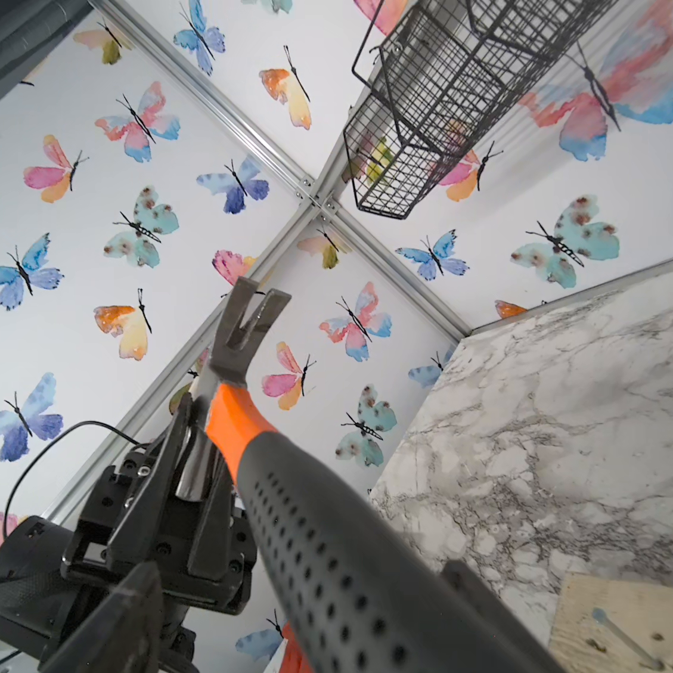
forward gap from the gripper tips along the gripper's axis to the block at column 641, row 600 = 3.7 in
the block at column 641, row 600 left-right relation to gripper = right
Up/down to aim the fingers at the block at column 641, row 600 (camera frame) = down
